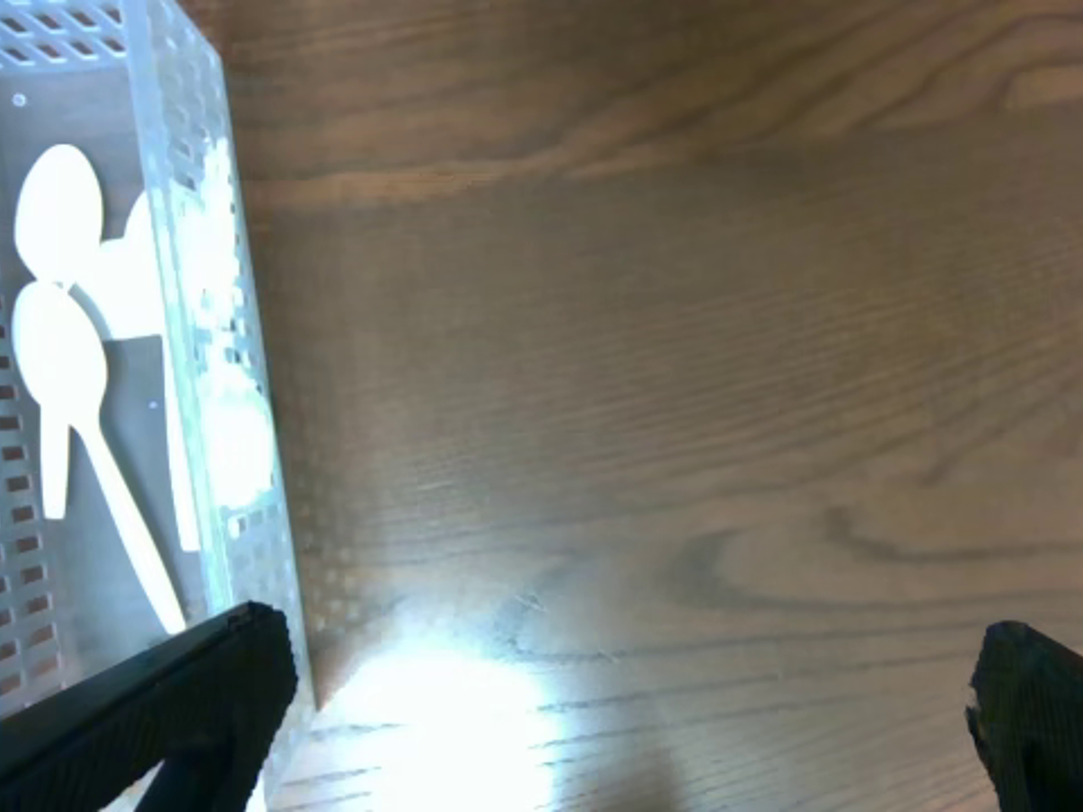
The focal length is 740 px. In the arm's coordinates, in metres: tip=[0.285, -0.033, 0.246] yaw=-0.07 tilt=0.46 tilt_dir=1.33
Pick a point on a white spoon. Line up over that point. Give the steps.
White spoon: at (59, 201)
Spot straight below the gripper: (584, 489)
Gap right in the picture ~ -0.238 m
Gap up in the picture ~ 0.132 m
Picture right, in the arm's axes = (cos(yaw), sin(yaw)) = (cos(-0.07), sin(-0.07)) = (0.998, -0.070)
Picture up, in the arm's axes = (-sin(yaw), cos(yaw)) = (0.070, 0.998)
Move = gap right * picture right + gap up * picture up = -0.238 * (0.998, -0.070) + 0.132 * (0.070, 0.998) = (-0.228, 0.148) m
Goal = tip + move = (0.285, -0.033) + (-0.228, 0.148) = (0.057, 0.115) m
Length of the move = sqrt((-0.228)**2 + 0.148**2) = 0.272 m
Lined up already (within 0.02 m)? 0.272 >= 0.02, so no
